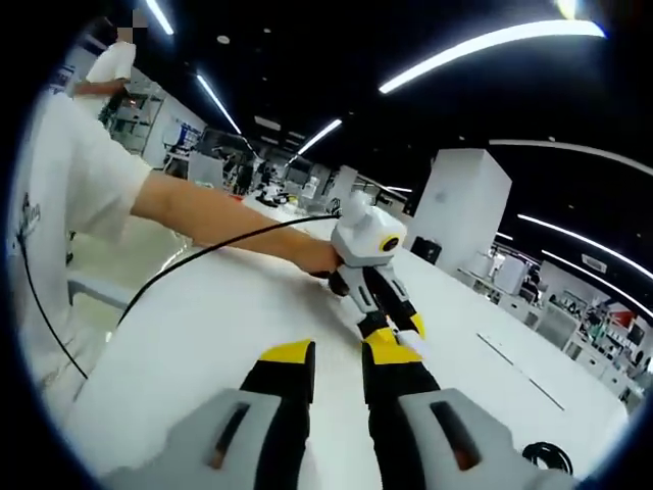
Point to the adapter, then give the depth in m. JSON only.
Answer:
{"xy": [416, 343], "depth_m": 0.213}

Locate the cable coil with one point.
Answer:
(546, 457)

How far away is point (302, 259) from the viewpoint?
0.303 metres

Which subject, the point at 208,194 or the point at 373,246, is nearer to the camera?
the point at 373,246

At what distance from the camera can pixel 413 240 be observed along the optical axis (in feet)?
11.528

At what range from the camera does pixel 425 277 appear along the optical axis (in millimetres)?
830

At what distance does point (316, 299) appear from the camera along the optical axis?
312 millimetres

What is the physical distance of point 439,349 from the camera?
284mm

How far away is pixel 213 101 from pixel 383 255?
5950mm

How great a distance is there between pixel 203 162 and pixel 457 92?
2791 mm

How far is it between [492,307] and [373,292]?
841 millimetres

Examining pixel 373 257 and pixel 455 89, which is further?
pixel 455 89

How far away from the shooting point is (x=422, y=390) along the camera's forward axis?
0.066 m

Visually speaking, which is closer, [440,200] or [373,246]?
[373,246]

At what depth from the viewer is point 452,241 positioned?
275.3 centimetres

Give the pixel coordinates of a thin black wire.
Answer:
(205, 251)

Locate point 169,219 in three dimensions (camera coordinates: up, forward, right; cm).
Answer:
(4.6, 25.8, -26.3)

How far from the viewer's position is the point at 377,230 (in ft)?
0.768

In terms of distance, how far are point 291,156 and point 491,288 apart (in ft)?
18.576

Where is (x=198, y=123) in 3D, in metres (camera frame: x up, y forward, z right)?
(3.643, 4.439, -4.048)
